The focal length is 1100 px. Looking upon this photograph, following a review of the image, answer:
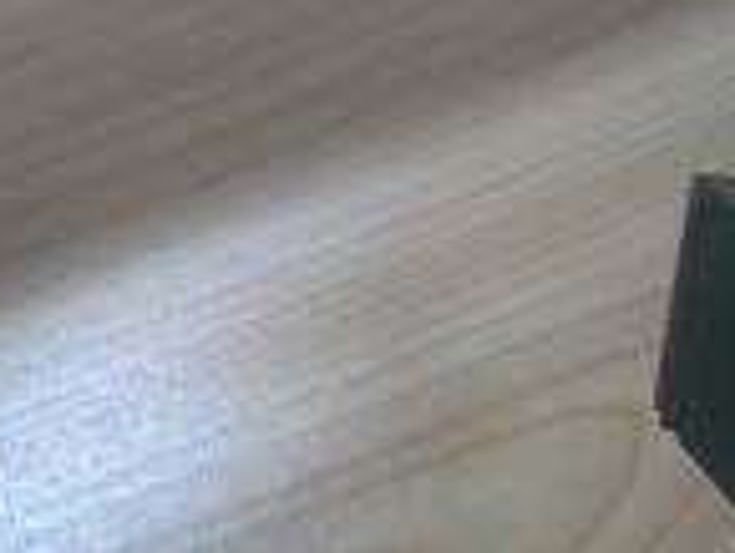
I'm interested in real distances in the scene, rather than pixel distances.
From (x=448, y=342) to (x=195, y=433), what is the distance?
0.038m

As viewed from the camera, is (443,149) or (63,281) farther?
(443,149)

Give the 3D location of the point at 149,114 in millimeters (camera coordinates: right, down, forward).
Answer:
(-31, -23, 155)

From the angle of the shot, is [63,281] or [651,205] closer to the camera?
[63,281]

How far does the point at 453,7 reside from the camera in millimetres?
194

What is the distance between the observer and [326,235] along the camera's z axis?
15.4 cm

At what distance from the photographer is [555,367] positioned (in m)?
0.155

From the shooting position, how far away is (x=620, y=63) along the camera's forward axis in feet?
0.657

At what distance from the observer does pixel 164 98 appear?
15.8 cm

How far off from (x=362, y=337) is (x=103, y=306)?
0.111 ft

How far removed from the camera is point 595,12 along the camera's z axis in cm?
20.7

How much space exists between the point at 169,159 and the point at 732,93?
4.15 inches

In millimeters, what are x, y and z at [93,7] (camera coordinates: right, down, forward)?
(-42, -41, 163)

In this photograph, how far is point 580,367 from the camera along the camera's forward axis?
15.7 cm

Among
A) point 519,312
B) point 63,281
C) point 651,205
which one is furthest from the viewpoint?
point 651,205

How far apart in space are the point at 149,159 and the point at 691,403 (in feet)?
0.258

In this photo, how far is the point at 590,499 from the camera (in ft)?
0.476

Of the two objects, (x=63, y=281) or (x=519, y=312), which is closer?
(x=63, y=281)

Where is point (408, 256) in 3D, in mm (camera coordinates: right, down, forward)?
(5, -3, 157)

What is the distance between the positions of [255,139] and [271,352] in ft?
0.117

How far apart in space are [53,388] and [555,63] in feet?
0.354

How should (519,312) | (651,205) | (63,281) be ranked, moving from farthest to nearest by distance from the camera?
(651,205), (519,312), (63,281)

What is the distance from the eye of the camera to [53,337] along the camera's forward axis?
0.129m
